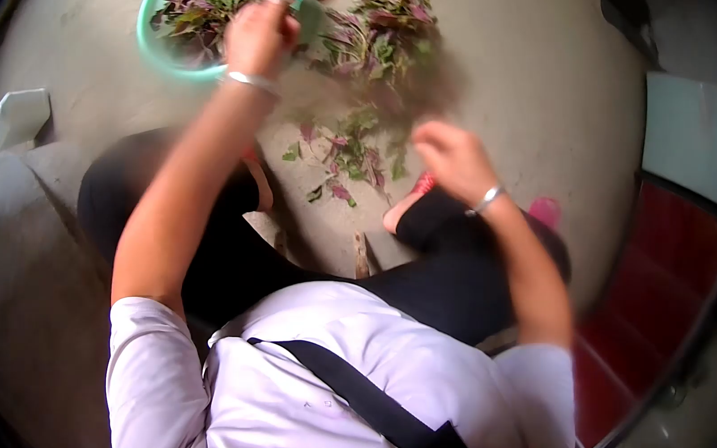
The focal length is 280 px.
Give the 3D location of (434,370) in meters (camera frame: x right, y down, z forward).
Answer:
(0.059, 0.116, 0.190)

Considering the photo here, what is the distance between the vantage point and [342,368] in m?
0.190

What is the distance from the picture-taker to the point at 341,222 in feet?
2.260

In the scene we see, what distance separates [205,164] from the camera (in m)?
0.174

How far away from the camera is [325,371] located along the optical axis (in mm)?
183

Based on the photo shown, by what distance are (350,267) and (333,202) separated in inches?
7.40

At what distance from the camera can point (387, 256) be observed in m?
0.754

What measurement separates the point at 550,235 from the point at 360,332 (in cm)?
95.3

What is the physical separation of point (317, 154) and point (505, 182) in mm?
565

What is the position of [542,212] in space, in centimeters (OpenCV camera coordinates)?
(64.9, -4.0, 81.3)

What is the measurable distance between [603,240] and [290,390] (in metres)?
1.434

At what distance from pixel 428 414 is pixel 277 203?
1.849 ft

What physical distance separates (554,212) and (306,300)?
0.950 metres

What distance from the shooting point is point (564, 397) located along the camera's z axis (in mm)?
166

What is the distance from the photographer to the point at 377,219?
71.0 cm

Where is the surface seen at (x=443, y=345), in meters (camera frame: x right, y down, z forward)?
(0.074, 0.107, 0.217)

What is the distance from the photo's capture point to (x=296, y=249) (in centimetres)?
69.6

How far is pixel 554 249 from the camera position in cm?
85.2
